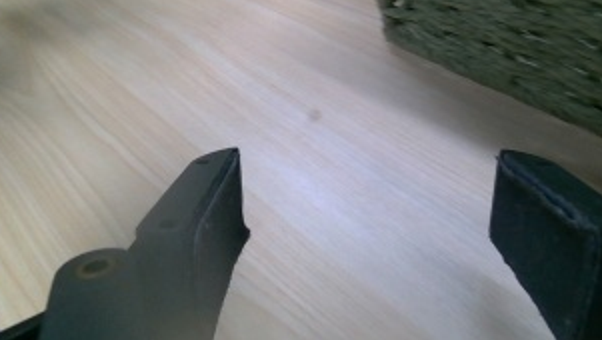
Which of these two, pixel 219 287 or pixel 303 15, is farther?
pixel 303 15

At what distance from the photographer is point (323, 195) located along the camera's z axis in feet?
0.55

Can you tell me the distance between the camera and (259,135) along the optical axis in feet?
0.63

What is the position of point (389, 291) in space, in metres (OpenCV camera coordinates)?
(0.029, 0.040, 0.143)

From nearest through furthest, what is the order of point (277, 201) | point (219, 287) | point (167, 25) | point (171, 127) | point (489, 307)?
point (219, 287), point (489, 307), point (277, 201), point (171, 127), point (167, 25)

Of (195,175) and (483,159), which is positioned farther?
(483,159)

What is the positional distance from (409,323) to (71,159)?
18.0 cm

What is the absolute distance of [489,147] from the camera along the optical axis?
6.08 inches

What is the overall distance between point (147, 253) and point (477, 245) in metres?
0.11

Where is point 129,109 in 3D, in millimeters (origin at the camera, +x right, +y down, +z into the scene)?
(-88, -32, 228)

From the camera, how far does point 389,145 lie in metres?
0.17

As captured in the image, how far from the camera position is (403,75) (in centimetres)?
18.2

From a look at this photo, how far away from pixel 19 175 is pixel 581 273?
9.79 inches

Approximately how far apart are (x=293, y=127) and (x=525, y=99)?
0.09m

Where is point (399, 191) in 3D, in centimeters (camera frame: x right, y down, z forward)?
(3.6, 0.8, 15.8)

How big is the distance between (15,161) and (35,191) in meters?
0.03

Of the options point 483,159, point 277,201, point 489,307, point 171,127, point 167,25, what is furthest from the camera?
point 167,25

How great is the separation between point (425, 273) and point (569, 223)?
7.7cm

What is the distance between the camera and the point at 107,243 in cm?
19.1

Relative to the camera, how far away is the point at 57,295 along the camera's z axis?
0.06 meters

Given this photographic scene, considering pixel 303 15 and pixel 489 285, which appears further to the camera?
pixel 303 15

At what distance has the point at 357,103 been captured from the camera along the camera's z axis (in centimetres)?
18.3

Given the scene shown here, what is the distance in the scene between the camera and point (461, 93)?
16.8 cm
